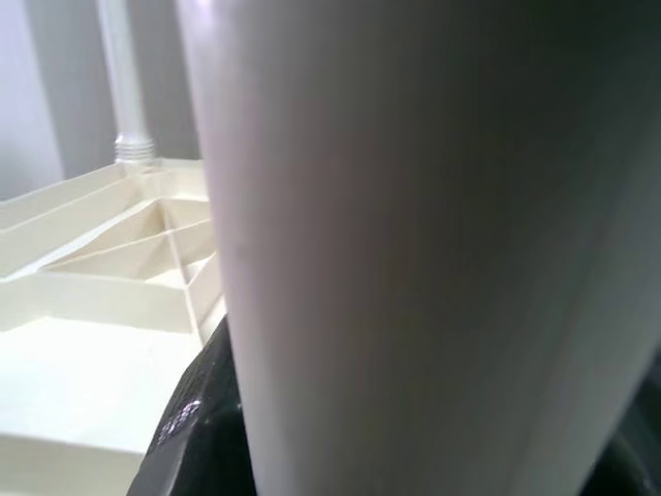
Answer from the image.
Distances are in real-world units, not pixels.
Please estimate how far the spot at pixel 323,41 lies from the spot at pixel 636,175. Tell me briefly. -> Just about 3.9 cm.
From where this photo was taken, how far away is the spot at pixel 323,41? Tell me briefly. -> Roughly 4.3 cm.
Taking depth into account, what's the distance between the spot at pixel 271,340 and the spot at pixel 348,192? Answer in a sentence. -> I'd say 2.4 cm.
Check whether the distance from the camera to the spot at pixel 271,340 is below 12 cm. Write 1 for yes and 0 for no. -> 1
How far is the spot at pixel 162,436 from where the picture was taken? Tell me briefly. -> 6.0 cm from the camera.
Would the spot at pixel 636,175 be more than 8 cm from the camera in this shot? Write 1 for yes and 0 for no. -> 0
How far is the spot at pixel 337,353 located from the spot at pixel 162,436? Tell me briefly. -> Roughly 2.9 cm.
